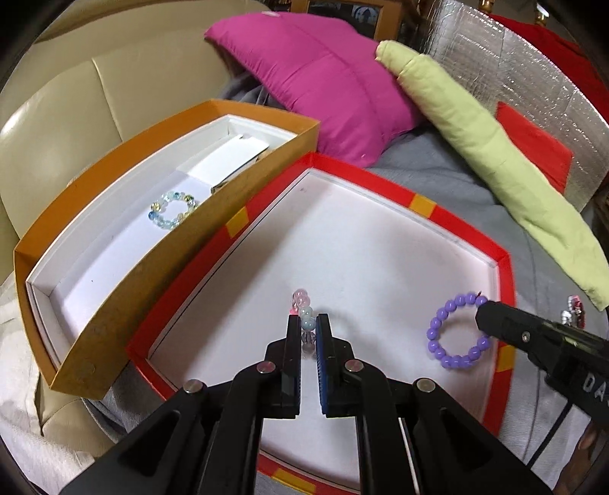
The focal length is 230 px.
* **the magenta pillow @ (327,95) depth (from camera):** 0.261 m
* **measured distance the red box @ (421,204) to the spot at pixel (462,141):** 0.220 m
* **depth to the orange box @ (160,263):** 0.135 m
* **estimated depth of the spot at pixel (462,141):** 0.296 m
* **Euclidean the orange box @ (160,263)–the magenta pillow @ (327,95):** 0.290 m
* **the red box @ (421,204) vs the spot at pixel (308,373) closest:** the spot at pixel (308,373)
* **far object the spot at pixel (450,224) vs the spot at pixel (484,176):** the spot at pixel (484,176)
